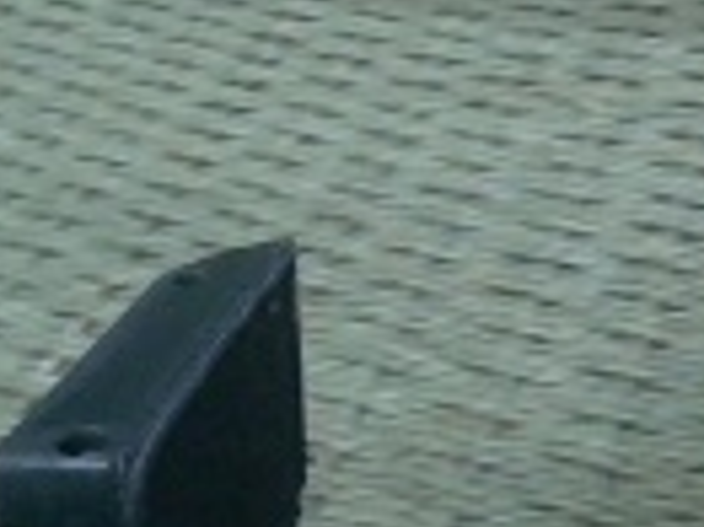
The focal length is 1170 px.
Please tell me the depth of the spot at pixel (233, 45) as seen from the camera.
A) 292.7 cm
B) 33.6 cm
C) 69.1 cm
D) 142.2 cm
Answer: B
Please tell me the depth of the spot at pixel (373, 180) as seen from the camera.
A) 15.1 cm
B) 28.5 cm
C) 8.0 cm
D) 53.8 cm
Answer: B
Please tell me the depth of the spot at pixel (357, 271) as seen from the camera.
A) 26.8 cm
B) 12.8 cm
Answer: A
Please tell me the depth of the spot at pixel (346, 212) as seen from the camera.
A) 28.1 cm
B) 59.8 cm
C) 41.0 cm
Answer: A
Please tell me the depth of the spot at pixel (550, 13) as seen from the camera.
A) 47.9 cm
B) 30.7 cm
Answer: B
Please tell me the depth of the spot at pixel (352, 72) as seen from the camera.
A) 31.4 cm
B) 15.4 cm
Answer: A
